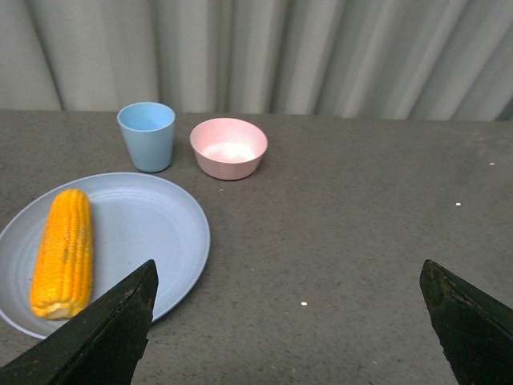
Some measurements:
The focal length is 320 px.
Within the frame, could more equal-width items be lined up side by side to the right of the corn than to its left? Yes
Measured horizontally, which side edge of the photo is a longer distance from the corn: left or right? Right
